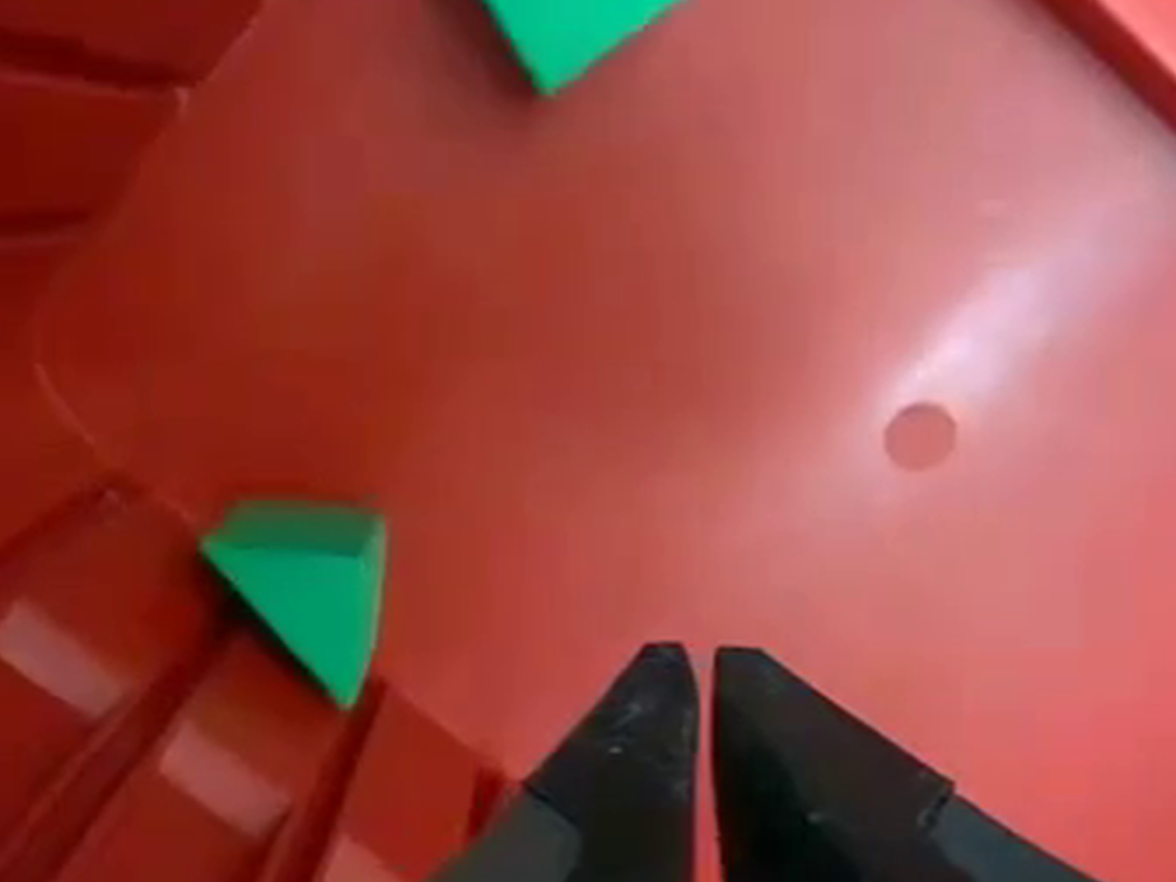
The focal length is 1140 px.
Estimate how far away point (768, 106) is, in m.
0.215
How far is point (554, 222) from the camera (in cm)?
21.9
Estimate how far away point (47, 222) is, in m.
0.198
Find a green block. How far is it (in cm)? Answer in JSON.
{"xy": [295, 554], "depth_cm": 20.4}
